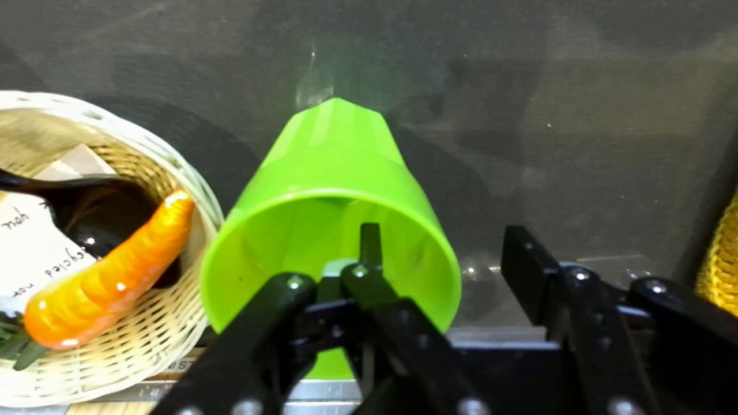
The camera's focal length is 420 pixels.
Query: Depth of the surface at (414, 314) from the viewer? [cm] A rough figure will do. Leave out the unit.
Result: 10
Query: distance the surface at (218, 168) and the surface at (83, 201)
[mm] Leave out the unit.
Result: 68
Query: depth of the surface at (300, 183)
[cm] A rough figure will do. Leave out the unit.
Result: 12
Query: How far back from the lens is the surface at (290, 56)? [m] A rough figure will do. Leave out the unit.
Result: 0.21
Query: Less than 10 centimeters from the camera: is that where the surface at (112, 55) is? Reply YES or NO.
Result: NO
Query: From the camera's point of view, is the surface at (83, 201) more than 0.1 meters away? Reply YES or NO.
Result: YES
